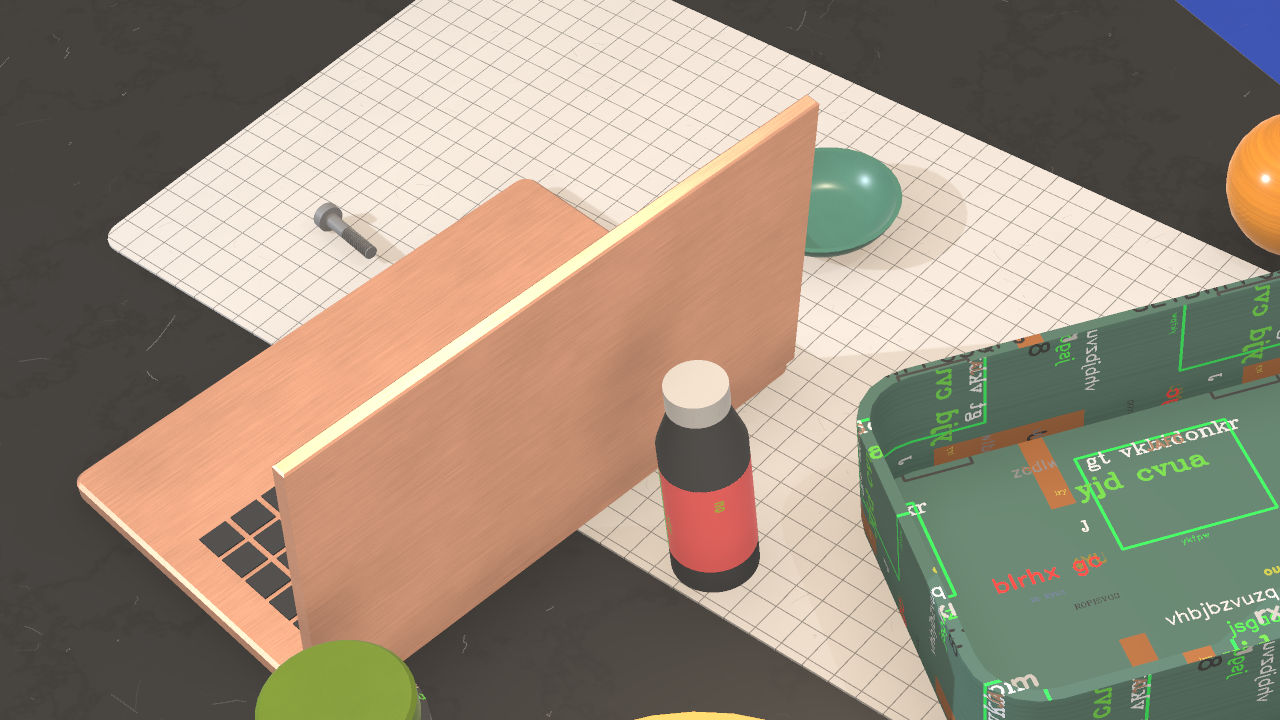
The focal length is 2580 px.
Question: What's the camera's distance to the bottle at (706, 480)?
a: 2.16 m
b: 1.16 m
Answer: b

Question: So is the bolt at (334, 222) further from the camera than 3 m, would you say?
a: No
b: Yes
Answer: a

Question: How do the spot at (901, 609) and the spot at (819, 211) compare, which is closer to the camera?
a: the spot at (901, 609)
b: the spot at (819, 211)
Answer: a

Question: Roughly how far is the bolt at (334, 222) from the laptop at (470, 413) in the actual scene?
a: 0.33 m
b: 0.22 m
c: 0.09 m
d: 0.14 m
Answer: a

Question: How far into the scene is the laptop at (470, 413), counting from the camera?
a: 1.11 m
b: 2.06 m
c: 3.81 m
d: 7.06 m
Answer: a

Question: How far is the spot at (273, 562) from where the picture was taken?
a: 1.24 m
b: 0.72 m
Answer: a

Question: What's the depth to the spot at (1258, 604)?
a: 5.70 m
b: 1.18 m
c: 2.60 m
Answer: b

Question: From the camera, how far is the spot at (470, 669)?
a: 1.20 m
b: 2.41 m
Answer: a

